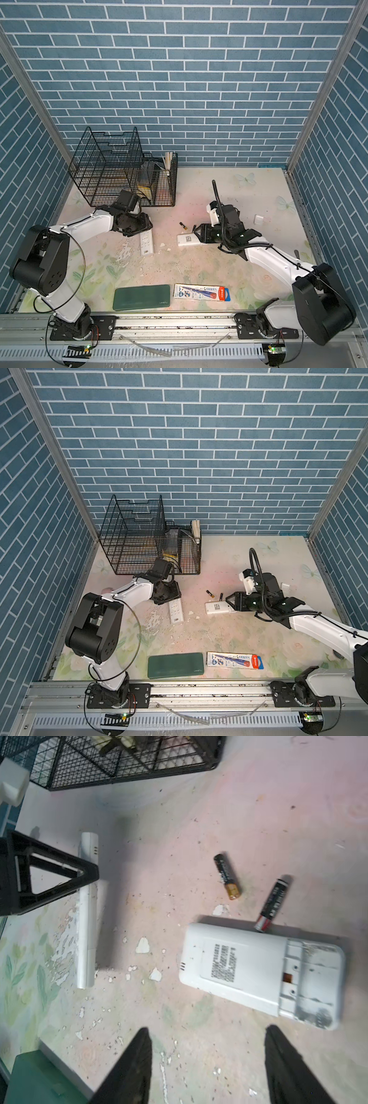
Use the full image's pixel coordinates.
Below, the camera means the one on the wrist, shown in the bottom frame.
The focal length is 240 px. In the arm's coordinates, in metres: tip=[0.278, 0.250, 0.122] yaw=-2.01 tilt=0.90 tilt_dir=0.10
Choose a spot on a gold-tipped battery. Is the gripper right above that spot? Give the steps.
Gold-tipped battery: pixel (227, 877)
Going straight down, the gripper lands at: (273, 1009)
Gap right in the image ~ -0.034 m
Gap up in the image ~ 0.102 m
Image right, in the arm's axes = (cos(yaw), sin(yaw)) = (cos(-2.01), sin(-2.01)) = (-0.425, -0.905)
Image up, in the arm's axes = (-sin(yaw), cos(yaw)) = (0.905, -0.425)
Move = gap right * image right + gap up * image up = -0.034 * (-0.425, -0.905) + 0.102 * (0.905, -0.425) = (0.107, -0.013) m
Target = tip + move = (0.278, 0.250) + (0.107, -0.013) = (0.385, 0.237) m
Distance to move = sqrt(0.107**2 + (-0.013)**2) = 0.108 m
Lined up (within 0.02 m)? 0.108 >= 0.02, so no
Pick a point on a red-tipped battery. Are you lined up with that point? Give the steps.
Red-tipped battery: pixel (272, 903)
Going straight down, the gripper lands at: (273, 1009)
Gap right in the image ~ 0.005 m
Gap up in the image ~ 0.075 m
Image right, in the arm's axes = (cos(yaw), sin(yaw)) = (cos(-2.01), sin(-2.01)) = (-0.425, -0.905)
Image up, in the arm's axes = (-sin(yaw), cos(yaw)) = (0.905, -0.425)
Move = gap right * image right + gap up * image up = 0.005 * (-0.425, -0.905) + 0.075 * (0.905, -0.425) = (0.066, -0.036) m
Target = tip + move = (0.278, 0.250) + (0.066, -0.036) = (0.344, 0.214) m
Distance to move = sqrt(0.066**2 + (-0.036)**2) = 0.075 m
Lined up (within 0.02 m)? 0.075 >= 0.02, so no
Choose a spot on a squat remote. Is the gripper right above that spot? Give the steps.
Squat remote: pixel (234, 963)
Going straight down, the gripper lands at: (273, 1009)
Gap right in the image ~ -0.028 m
Gap up in the image ~ 0.031 m
Image right, in the arm's axes = (cos(yaw), sin(yaw)) = (cos(-2.01), sin(-2.01)) = (-0.425, -0.905)
Image up, in the arm's axes = (-sin(yaw), cos(yaw)) = (0.905, -0.425)
Move = gap right * image right + gap up * image up = -0.028 * (-0.425, -0.905) + 0.031 * (0.905, -0.425) = (0.040, 0.012) m
Target = tip + move = (0.278, 0.250) + (0.040, 0.012) = (0.318, 0.262) m
Distance to move = sqrt(0.040**2 + 0.012**2) = 0.042 m
Lined up (within 0.02 m)? 0.042 >= 0.02, so no
